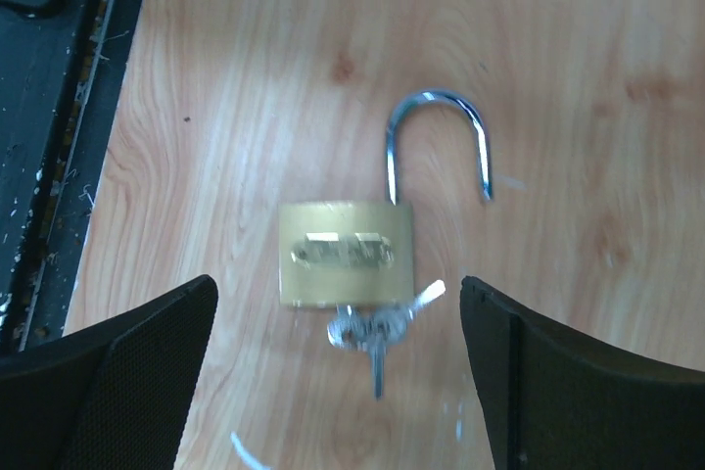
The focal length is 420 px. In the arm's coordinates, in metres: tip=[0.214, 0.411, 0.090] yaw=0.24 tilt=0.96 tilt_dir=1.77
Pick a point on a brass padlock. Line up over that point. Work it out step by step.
Brass padlock: at (345, 237)
Spot straight below the gripper: (335, 282)
Error right in the picture ≈ 0.004 m
Error up in the picture ≈ 0.023 m
Picture right, in the arm's axes = (cos(yaw), sin(yaw)) = (cos(0.24), sin(0.24)) = (0.971, 0.238)
Picture up, in the arm's axes = (-sin(yaw), cos(yaw)) = (-0.238, 0.971)
Move = error right × picture right + error up × picture up = 0.004 × (0.971, 0.238) + 0.023 × (-0.238, 0.971) = (-0.002, 0.023) m
Goal = tip + move = (0.214, 0.411) + (-0.002, 0.023) = (0.212, 0.434) m
Length of the move = √((-0.002)² + 0.023²) = 0.023 m
Already lined up (within 0.02 m)? 0.023 ≥ 0.02, so no
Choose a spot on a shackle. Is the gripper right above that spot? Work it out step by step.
Shackle: at (435, 95)
Spot straight below the gripper: (335, 282)
Error right in the picture ≈ 0.052 m
Error up in the picture ≈ 0.099 m
Picture right, in the arm's axes = (cos(yaw), sin(yaw)) = (cos(0.24), sin(0.24)) = (0.971, 0.238)
Picture up, in the arm's axes = (-sin(yaw), cos(yaw)) = (-0.238, 0.971)
Move = error right × picture right + error up × picture up = 0.052 × (0.971, 0.238) + 0.099 × (-0.238, 0.971) = (0.027, 0.109) m
Goal = tip + move = (0.214, 0.411) + (0.027, 0.109) = (0.241, 0.520) m
Length of the move = √(0.027² + 0.109²) = 0.112 m
Lined up (within 0.02 m)? 0.112 ≥ 0.02, so no
